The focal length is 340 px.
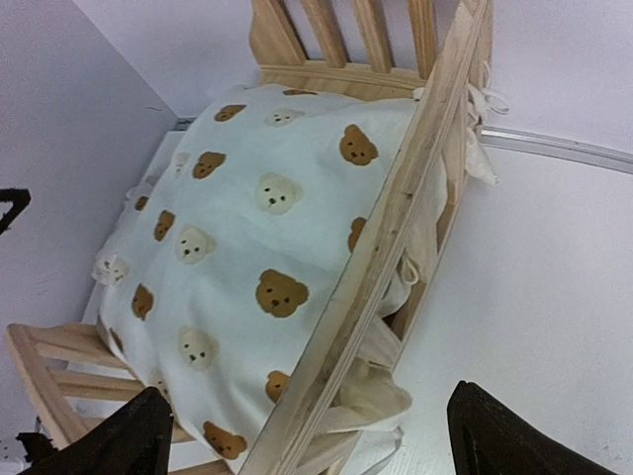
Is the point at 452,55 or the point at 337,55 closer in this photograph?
the point at 452,55

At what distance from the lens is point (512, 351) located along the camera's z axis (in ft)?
1.155

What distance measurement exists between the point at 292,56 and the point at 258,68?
0.115 metres

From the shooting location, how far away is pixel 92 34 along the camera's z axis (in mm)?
525

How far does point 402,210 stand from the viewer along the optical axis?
6.10 inches

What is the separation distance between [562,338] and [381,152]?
0.330 metres

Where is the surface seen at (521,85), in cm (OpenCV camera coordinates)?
(30.1, -21.7, 38.5)

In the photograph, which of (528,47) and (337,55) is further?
(337,55)

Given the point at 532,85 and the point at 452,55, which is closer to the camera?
the point at 452,55

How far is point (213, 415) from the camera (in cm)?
23.2

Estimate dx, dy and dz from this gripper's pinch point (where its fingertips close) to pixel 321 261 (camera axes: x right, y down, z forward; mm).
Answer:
(8, -35, 148)

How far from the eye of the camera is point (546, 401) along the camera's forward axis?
311 millimetres

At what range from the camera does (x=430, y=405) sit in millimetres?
362

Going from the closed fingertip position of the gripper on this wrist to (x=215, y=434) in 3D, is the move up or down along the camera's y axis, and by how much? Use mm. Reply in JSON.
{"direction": "down", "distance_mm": 102}

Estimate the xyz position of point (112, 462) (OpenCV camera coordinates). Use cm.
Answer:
(-4.8, 5.5, 6.1)

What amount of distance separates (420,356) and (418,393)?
4.6 centimetres

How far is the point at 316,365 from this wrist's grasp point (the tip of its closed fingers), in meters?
0.043

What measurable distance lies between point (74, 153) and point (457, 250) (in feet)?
2.363

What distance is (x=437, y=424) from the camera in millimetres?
349

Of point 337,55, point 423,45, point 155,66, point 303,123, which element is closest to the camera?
point 303,123

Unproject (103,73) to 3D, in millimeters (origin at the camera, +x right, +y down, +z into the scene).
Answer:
(-444, -355, 581)

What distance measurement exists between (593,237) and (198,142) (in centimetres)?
52.8

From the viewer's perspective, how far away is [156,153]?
2.459ft

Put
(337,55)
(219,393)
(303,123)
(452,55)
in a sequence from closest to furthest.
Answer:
(452,55), (219,393), (303,123), (337,55)

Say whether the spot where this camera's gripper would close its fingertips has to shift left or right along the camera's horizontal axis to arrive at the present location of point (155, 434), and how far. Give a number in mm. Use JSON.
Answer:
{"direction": "left", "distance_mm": 47}

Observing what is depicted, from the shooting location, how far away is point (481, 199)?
1.457 feet

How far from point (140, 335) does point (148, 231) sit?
0.114m
